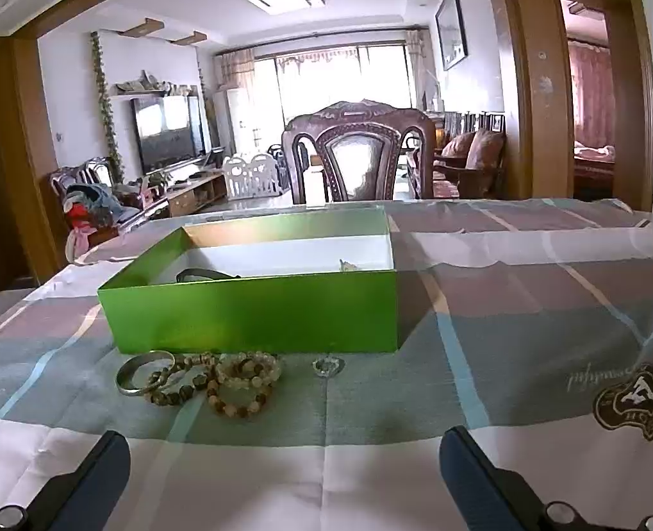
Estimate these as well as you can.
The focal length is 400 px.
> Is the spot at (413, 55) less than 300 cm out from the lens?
No
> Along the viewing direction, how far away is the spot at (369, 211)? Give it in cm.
~49.0 cm
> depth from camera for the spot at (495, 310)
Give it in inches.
~14.8 in
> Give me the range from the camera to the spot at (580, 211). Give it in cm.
~71.3 cm
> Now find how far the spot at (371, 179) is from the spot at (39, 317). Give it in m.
~0.923 m
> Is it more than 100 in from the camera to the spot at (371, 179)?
No
